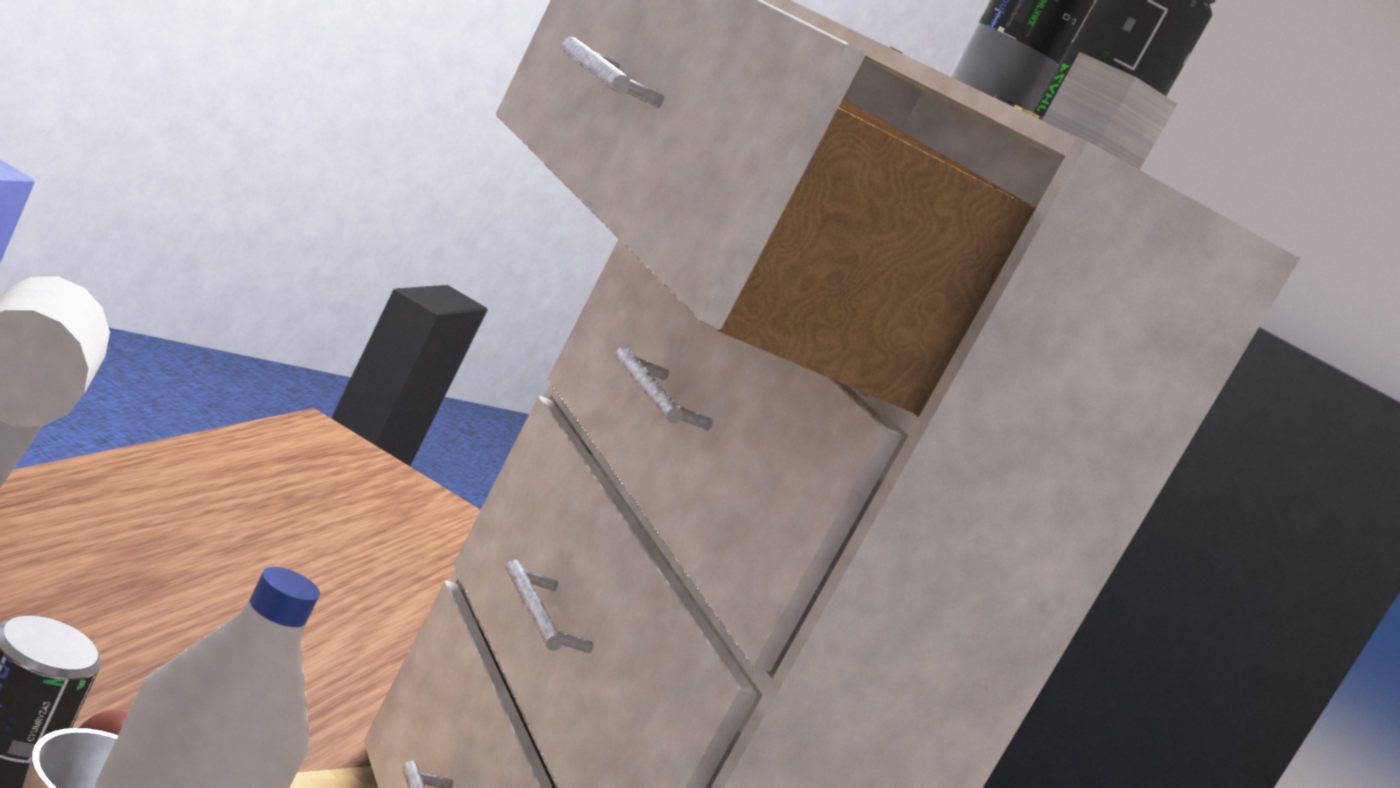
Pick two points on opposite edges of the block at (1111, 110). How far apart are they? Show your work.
Real span ~ 5.9 cm
Edges: (1061, 85), (1159, 134)
Apparent span = sqrt((1159 - 1061)**2 + (134 - 85)**2) = 110 px
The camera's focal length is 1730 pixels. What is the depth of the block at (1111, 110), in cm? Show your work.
Distance = focal length * real span / apparent span = 1730 * 5.9 / 110 = 92.8 cm
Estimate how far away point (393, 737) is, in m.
1.331
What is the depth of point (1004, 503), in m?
0.945
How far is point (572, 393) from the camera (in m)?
1.265
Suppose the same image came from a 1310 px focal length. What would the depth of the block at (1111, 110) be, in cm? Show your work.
Distance = focal length * real span / apparent span = 1310 * 5.9 / 110 = 70.3 cm
